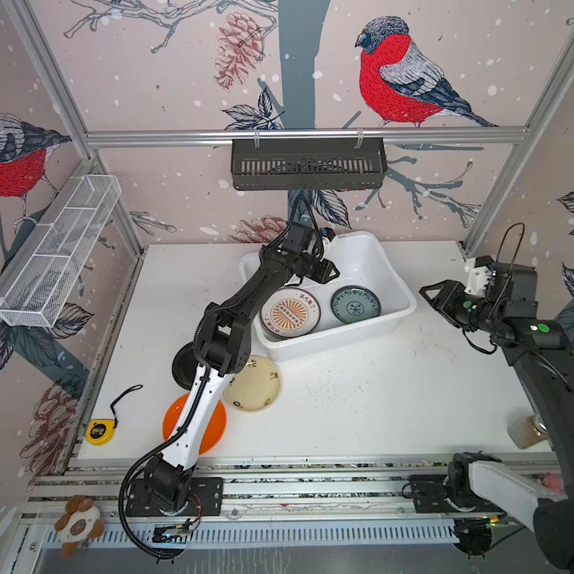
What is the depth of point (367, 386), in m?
0.914
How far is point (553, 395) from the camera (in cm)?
46.0
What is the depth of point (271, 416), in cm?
86.5
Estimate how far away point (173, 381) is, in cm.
91.0
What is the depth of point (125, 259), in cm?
126.5
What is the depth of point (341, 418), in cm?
85.8
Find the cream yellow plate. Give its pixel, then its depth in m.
(255, 388), 0.900 m
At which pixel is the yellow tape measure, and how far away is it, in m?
(99, 432), 0.821 m
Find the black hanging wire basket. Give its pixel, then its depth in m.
(257, 163), 0.956 m
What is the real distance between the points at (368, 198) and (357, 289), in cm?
29.9
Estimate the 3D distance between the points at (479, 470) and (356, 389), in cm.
33.0
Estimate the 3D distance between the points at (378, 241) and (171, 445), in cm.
75.9
